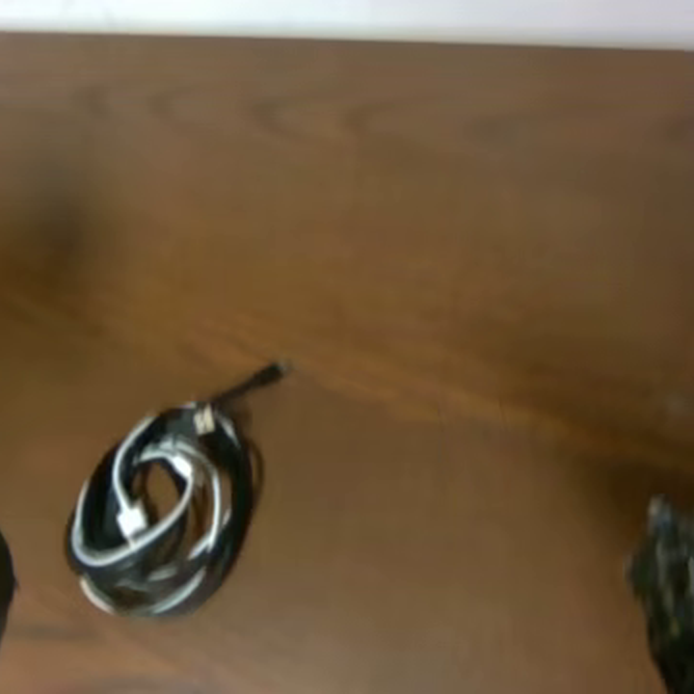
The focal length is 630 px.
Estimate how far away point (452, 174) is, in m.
0.467
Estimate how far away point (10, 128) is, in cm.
63.4
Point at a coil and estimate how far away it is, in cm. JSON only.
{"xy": [168, 519], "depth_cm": 36.1}
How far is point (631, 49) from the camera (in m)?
0.490
